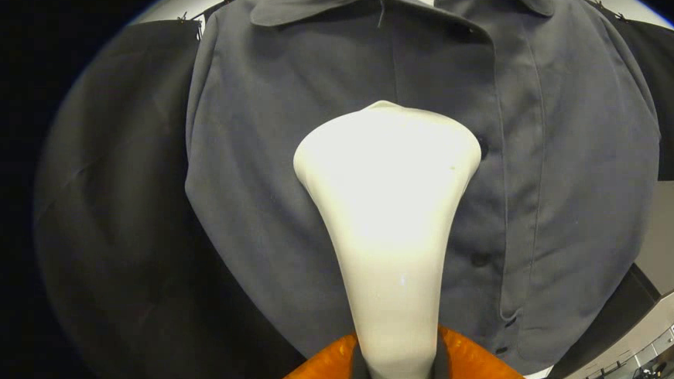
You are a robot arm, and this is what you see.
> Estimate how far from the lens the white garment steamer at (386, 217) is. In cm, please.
10.9 cm
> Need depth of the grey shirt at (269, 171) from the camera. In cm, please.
18.5 cm
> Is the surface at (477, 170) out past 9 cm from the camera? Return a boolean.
True
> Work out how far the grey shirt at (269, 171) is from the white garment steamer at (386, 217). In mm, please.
110 mm
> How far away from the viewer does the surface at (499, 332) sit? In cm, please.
18.2 cm
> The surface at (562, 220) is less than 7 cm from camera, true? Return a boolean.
False
